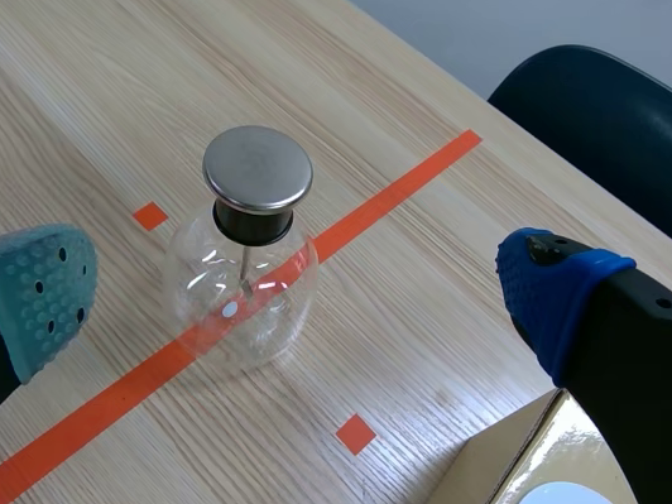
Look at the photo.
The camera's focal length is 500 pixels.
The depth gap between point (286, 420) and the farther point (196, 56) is 174mm.
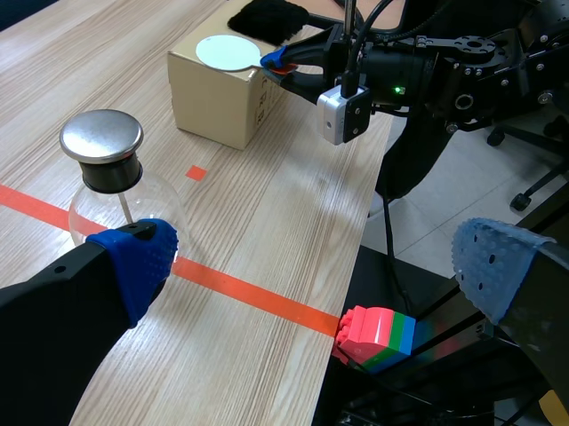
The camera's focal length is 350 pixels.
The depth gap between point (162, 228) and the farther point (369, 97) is 194mm.
